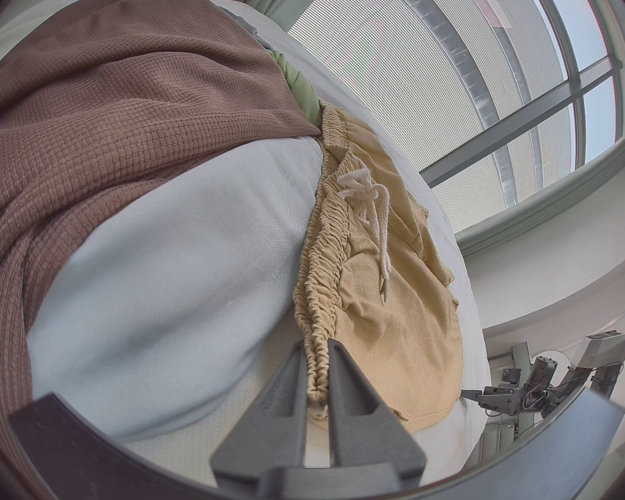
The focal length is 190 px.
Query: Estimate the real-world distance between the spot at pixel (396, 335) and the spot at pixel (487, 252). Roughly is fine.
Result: 85 inches
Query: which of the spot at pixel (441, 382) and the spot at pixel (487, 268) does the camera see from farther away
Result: The spot at pixel (487, 268)
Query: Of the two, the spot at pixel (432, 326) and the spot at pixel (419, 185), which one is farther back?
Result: The spot at pixel (419, 185)
